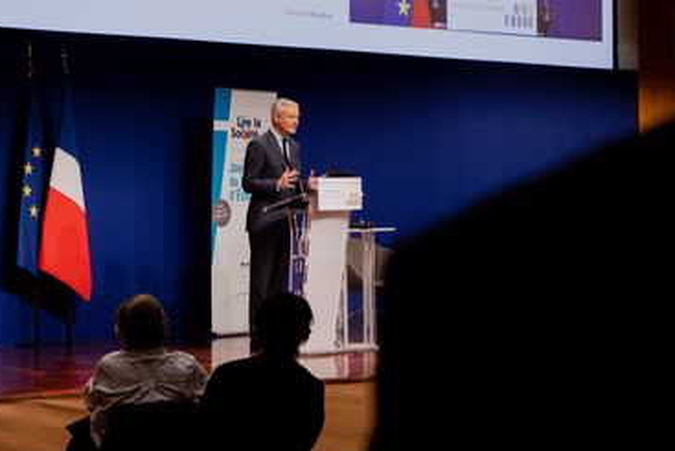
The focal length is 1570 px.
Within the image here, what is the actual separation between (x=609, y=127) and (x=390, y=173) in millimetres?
2085

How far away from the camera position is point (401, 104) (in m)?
11.0

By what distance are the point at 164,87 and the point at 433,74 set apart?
2.16 meters

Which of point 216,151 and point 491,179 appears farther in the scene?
point 491,179

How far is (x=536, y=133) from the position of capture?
11.8 m

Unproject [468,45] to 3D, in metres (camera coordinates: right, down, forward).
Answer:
(0.88, -1.22, 10.57)

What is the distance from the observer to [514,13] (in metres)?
10.8

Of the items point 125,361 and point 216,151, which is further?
point 216,151

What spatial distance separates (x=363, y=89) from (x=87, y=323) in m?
2.57

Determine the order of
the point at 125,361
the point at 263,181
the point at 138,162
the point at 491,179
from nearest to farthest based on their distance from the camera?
the point at 125,361 → the point at 263,181 → the point at 138,162 → the point at 491,179

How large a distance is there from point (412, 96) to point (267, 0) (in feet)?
6.06

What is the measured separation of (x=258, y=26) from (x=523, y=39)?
2.16 m

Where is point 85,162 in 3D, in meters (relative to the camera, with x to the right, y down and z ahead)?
(-1.55, -0.39, 9.74)

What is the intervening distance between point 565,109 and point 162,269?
3.65 metres

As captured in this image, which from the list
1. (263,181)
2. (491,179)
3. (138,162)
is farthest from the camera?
(491,179)

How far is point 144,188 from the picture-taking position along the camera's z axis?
32.6 feet

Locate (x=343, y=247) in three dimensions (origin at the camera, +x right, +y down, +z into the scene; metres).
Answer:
(0.03, 0.12, 8.34)

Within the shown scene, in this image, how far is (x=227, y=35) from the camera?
9.42 meters

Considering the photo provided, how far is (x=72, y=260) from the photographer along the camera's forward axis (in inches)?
359

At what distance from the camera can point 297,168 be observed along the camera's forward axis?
27.5 feet

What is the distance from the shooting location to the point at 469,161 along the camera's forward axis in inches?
450

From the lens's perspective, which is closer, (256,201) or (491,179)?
(256,201)

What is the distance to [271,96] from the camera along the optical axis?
9.89 metres
